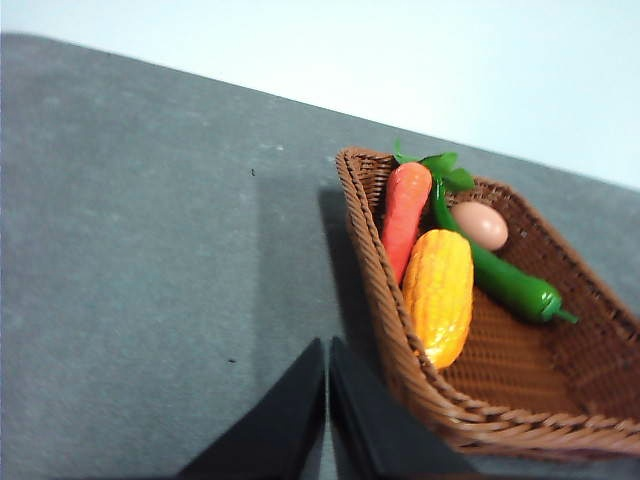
Guess how far the red-orange carrot at (406, 210) is from the lens.
a: 1782 mm
b: 817 mm
c: 3885 mm
d: 375 mm
-> d
Guess how far the surface at (222, 321) is from the lens.
a: 286 mm
b: 465 mm
-> a
Guess how far the corn at (440, 294) is from the lens.
a: 618 mm
b: 1357 mm
c: 281 mm
d: 128 mm
-> c
